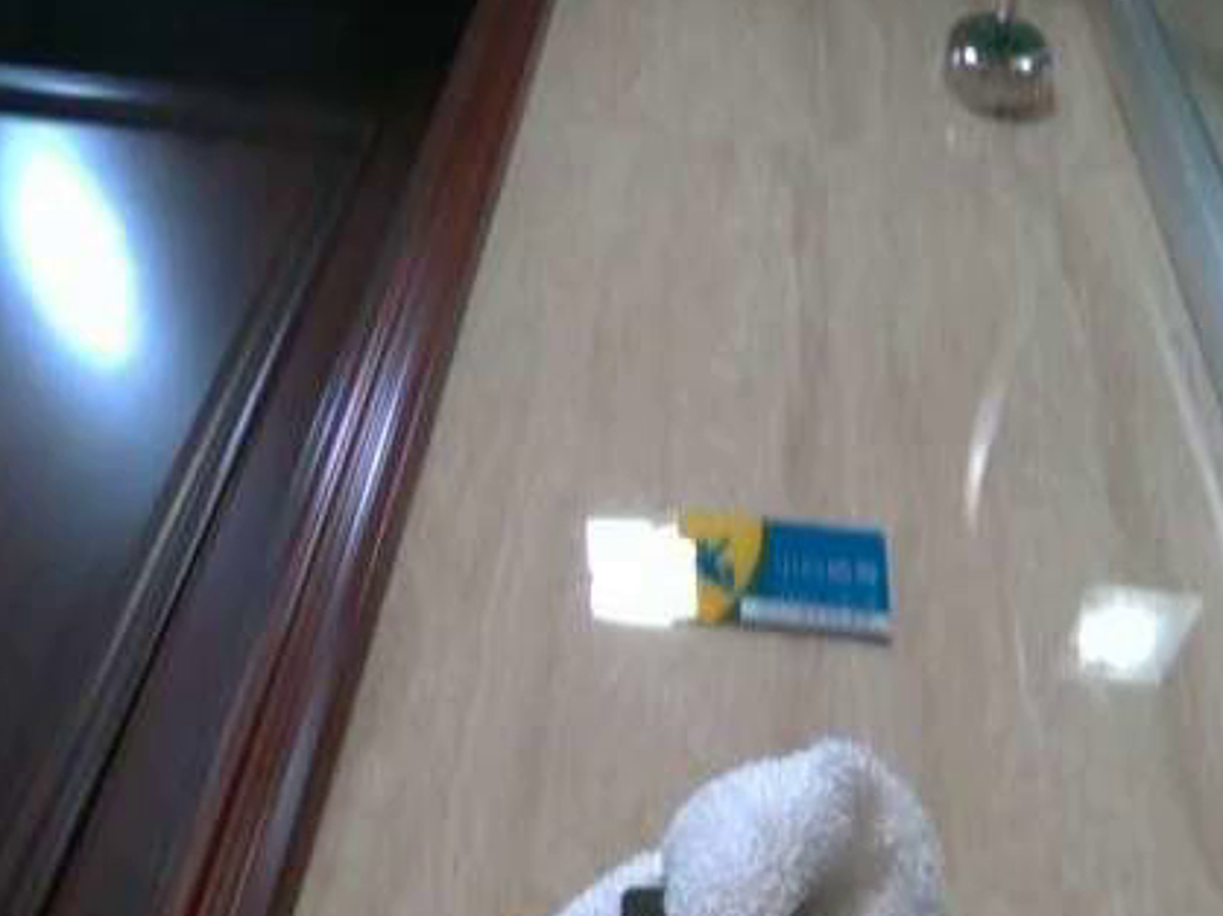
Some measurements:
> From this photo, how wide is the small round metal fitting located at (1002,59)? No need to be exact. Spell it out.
Eighty-six millimetres
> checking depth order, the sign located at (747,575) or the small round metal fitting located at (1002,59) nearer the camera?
The sign
